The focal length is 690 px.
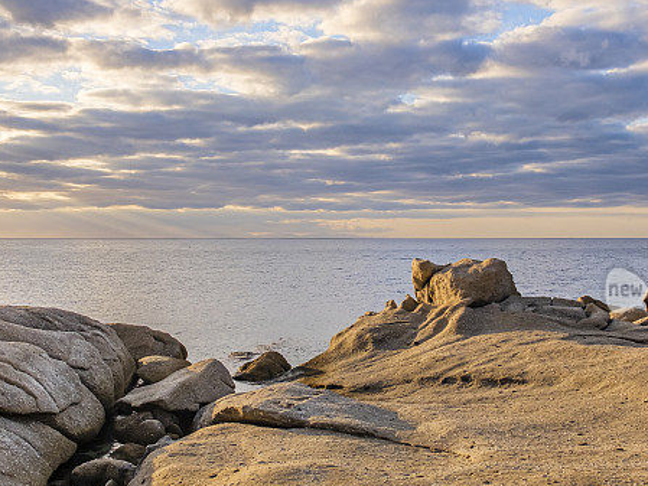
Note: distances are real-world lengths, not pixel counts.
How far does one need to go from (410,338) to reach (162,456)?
8.14m

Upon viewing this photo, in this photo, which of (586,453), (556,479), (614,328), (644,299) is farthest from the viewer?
(644,299)

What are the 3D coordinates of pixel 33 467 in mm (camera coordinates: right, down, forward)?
(-3659, 2854, 8673)

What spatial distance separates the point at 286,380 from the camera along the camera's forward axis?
50.0 feet

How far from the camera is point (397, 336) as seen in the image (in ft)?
50.2

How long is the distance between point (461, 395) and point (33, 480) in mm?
6117

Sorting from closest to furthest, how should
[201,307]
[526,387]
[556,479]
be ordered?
[556,479], [526,387], [201,307]

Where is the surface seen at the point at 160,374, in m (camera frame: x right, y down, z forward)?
(-3.61, 2.94, 15.30)

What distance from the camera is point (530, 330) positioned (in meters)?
13.4

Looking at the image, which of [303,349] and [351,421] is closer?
[351,421]

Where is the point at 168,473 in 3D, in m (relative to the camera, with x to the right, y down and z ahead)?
(-1.66, 2.47, 7.27)

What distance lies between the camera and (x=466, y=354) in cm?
1238

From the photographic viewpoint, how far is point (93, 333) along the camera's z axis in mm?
15027

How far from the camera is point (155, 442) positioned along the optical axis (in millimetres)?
10989

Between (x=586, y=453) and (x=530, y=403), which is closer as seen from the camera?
(x=586, y=453)

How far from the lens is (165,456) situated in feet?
25.7

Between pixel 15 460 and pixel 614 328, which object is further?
pixel 614 328

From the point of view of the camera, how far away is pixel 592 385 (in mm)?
9634

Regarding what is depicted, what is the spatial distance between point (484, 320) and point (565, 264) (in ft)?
219

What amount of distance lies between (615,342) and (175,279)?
4321cm

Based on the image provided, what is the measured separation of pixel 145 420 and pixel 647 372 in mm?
7810

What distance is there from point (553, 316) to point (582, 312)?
0.87 metres

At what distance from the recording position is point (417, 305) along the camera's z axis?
17.6m
